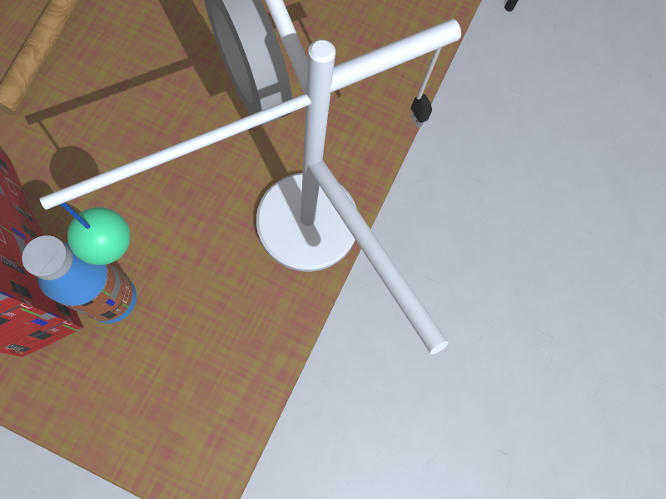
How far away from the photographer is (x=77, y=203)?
1.873ft

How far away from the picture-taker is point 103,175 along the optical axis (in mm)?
317

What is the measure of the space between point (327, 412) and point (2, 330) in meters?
0.953

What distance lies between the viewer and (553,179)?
4.983 ft

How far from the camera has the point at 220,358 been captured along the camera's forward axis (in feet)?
1.764

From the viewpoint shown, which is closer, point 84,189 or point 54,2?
point 84,189

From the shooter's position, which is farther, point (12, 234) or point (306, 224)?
point (306, 224)

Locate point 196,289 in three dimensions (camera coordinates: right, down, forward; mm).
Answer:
(-135, 39, 555)

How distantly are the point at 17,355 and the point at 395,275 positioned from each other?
14.50 inches

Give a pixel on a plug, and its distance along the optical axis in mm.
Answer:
(420, 110), 426 mm

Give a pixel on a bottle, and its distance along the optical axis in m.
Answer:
(79, 281), 0.427 m

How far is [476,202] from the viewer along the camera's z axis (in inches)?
58.40

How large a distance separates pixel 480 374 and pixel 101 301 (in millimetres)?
1075

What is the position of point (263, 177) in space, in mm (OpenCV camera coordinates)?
(-74, -76, 593)

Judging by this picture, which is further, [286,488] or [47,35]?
[286,488]

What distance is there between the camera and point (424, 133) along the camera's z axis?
1530 mm

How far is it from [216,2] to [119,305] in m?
0.276

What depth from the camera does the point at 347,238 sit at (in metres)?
0.566

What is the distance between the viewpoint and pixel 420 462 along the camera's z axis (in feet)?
4.228
